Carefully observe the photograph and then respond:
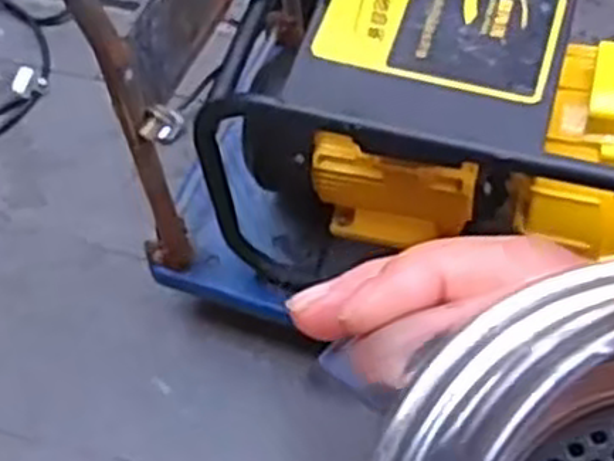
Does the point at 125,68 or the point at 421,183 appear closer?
the point at 125,68

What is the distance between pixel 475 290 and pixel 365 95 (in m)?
0.796

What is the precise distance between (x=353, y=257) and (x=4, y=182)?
24.27 inches

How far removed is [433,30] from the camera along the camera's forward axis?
99.2 cm

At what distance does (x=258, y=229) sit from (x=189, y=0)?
1.164 ft

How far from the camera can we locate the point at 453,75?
3.145ft

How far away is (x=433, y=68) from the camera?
96.6 centimetres

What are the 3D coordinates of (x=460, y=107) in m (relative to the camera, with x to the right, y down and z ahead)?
(0.151, -0.122, 0.946)

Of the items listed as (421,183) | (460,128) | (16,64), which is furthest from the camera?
(16,64)

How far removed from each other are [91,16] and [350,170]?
40.4cm

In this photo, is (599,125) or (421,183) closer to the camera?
(599,125)

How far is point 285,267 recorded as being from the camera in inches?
50.46

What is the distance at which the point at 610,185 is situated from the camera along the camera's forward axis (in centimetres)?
92.8

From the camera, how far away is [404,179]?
3.810ft

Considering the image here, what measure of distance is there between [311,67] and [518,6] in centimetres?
22.7

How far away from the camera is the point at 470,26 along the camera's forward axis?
0.987 metres

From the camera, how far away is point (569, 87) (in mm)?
1079

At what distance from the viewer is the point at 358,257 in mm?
1252

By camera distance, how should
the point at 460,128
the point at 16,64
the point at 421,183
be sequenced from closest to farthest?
the point at 460,128 → the point at 421,183 → the point at 16,64

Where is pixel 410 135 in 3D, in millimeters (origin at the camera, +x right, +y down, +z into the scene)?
(103, -94, 957)

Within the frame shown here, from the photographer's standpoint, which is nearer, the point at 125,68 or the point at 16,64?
the point at 125,68

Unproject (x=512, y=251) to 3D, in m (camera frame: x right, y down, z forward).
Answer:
(0.041, 0.004, 0.188)

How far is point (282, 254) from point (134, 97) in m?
0.373
